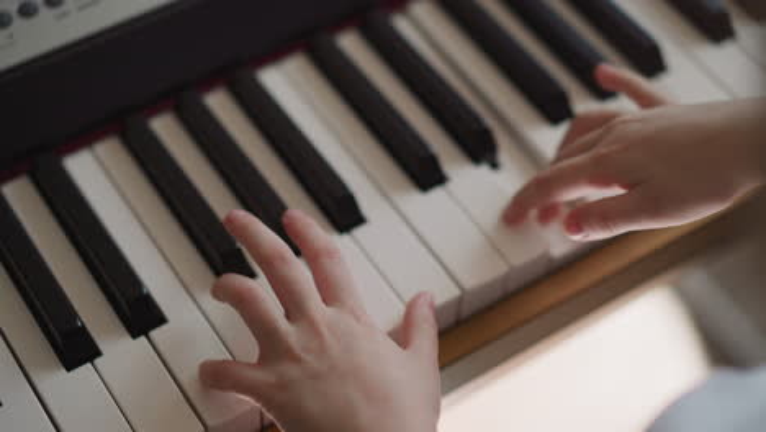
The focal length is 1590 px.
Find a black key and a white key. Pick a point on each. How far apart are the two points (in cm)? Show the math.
Black key: pixel (97, 249), depth ≈ 66.9 cm
White key: pixel (437, 198), depth ≈ 69.9 cm
Offset across the image ≈ 14.6 cm
Depth offset = 69.9 − 66.9 = 3.0 cm
Distance = √(offset across the image² + depth offset²) = √(14.6² + 3.0²) = 14.9 cm
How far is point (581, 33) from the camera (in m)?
0.760
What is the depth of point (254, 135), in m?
0.713
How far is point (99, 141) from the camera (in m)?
0.711
